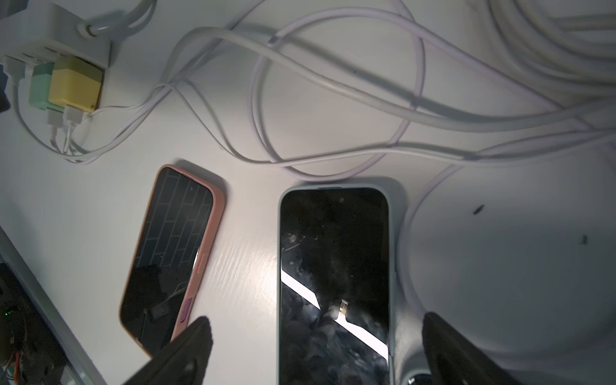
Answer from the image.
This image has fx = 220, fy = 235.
> What depth would a depth sensor at the camera report for the spot at (237, 287)? (Unit: cm)
17 cm
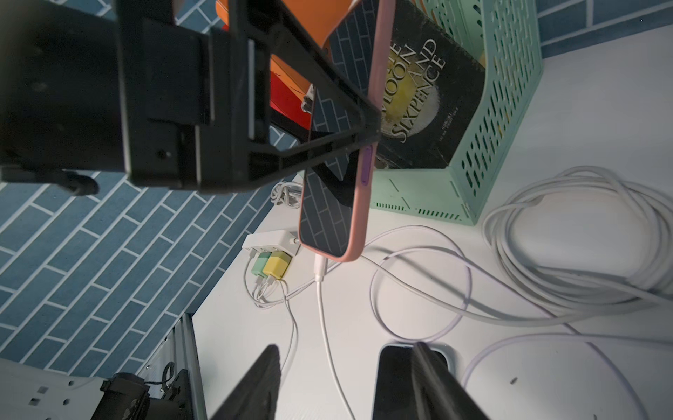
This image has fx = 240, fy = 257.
> What depth would a depth sensor at the camera report for the spot at (465, 230)? (Unit: cm)
28 cm
